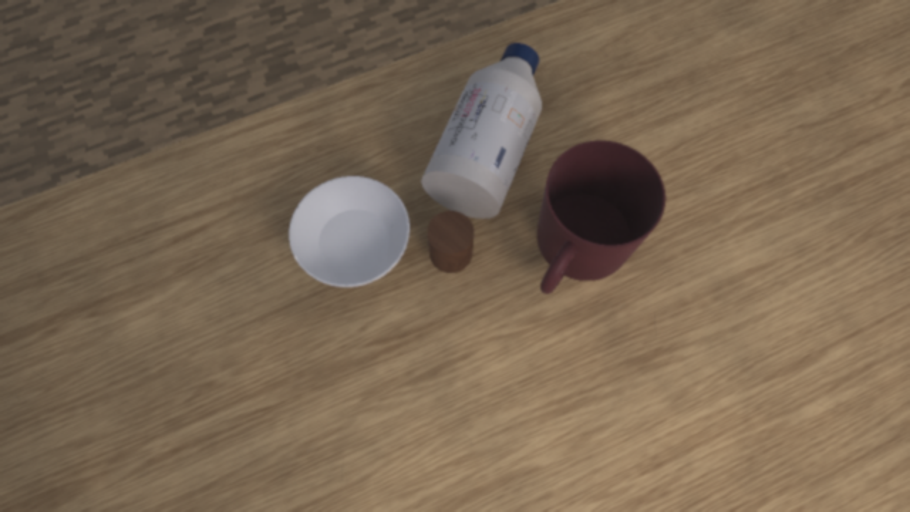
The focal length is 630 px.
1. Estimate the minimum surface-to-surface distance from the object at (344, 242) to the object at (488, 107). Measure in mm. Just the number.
20
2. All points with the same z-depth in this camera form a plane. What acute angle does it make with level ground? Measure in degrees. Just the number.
21
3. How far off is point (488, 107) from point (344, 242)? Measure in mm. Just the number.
150
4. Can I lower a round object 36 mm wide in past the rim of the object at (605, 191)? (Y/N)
Y
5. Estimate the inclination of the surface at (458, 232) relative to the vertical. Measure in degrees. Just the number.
90
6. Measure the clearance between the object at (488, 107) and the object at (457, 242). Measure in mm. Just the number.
17
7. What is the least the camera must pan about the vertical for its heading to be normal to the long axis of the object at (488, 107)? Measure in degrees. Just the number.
68
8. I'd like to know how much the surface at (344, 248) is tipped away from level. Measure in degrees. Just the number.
0
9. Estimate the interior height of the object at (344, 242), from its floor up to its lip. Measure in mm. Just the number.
24
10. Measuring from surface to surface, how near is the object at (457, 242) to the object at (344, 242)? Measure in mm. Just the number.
14
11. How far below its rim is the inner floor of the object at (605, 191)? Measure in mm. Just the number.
73
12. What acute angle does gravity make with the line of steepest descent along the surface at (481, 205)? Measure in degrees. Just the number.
0
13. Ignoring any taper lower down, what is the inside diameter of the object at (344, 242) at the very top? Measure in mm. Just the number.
87
